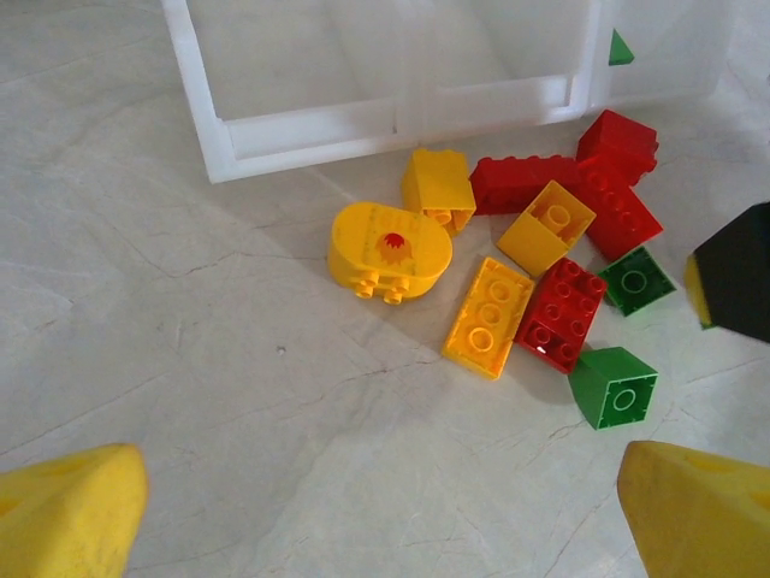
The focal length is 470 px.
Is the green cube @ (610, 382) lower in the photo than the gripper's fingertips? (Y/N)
N.
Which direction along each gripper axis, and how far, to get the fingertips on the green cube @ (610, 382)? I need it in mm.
The gripper should go 116 mm right, 72 mm down and 123 mm forward.
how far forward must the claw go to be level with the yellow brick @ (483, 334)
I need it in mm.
Roughly 151 mm.
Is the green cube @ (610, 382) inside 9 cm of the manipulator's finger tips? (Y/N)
N
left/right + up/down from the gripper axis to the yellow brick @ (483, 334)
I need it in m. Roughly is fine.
You'd move 0.06 m right and 0.06 m down.
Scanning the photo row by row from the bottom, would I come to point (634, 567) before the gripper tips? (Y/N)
Y.
